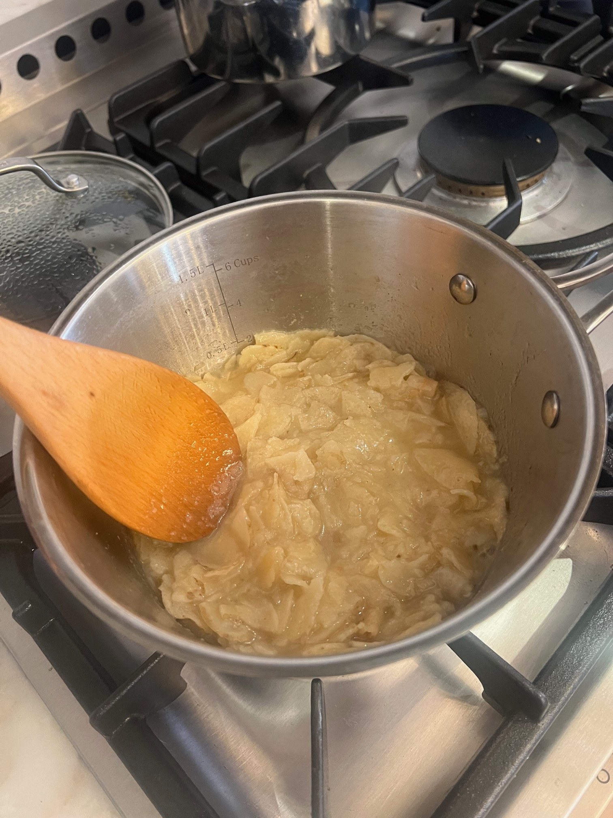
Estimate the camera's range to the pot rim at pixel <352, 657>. about 31.1 cm
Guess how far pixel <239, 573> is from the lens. about 42.6 cm
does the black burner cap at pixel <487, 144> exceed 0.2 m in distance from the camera yes
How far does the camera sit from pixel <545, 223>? about 50.5 cm
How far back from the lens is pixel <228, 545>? about 43.3 cm
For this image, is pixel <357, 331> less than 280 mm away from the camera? no
